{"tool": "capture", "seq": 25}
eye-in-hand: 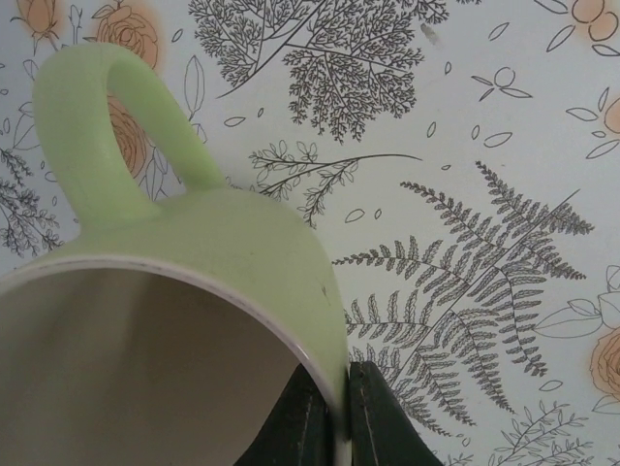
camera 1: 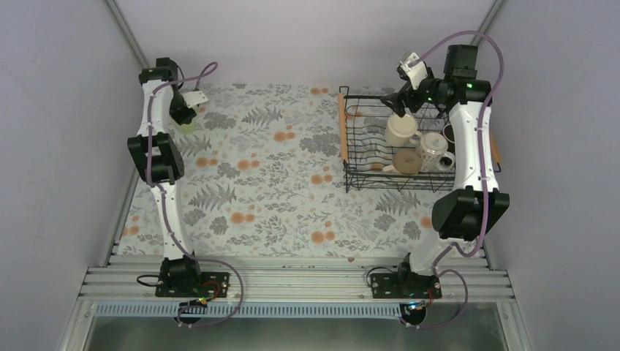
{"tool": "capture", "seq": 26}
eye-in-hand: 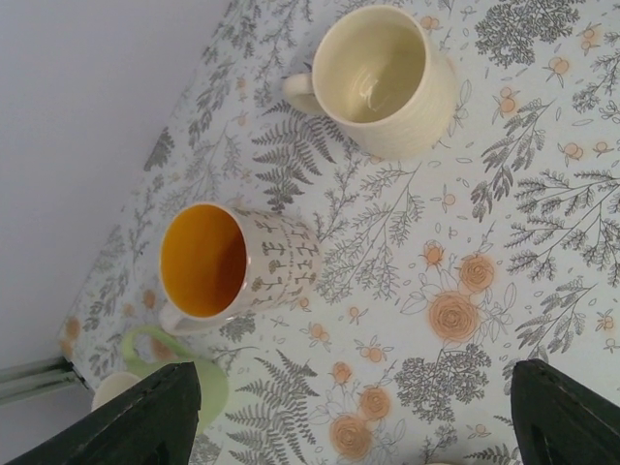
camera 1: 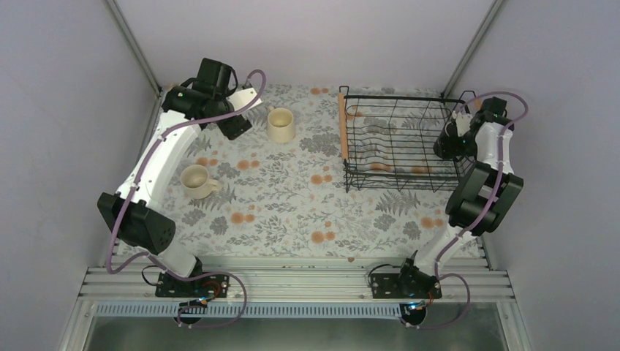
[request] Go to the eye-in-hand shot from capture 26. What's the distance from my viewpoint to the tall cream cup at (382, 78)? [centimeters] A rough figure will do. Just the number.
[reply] 37
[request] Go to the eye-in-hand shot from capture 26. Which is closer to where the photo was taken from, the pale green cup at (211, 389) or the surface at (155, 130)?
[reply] pale green cup at (211, 389)
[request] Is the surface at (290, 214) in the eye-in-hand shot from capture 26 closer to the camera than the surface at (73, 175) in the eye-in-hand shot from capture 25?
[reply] No
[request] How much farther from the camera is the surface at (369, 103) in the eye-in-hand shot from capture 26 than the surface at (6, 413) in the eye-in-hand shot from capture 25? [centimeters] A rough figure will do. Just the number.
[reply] 29
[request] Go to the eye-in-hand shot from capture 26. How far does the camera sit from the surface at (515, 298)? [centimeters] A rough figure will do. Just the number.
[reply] 32
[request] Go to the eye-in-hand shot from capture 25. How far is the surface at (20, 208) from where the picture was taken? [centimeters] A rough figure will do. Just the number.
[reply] 20
